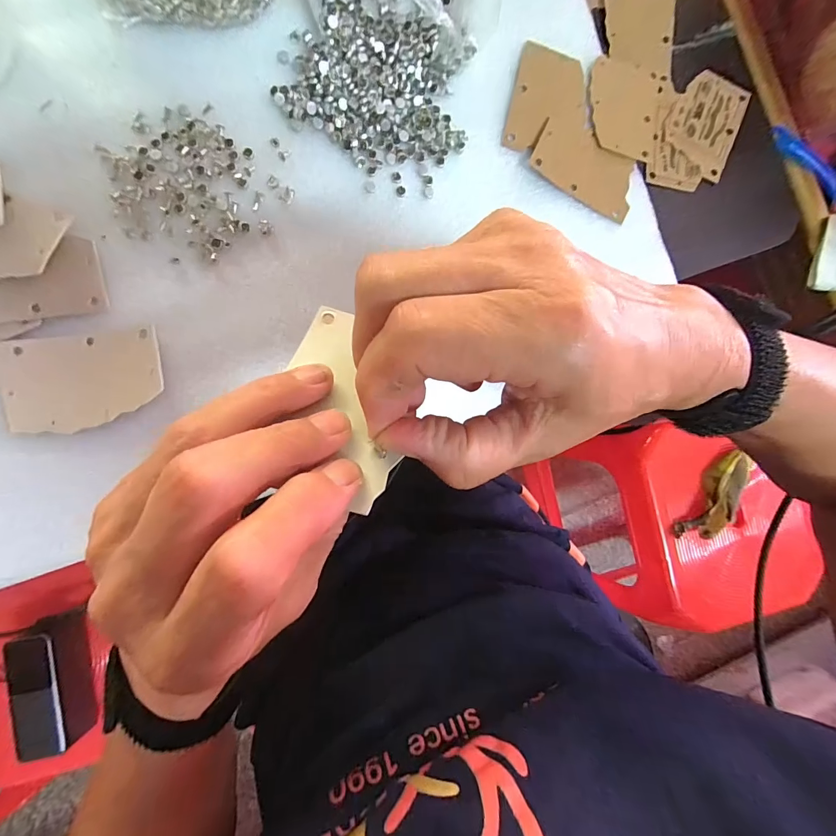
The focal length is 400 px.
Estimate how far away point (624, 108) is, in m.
0.290
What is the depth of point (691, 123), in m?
0.304
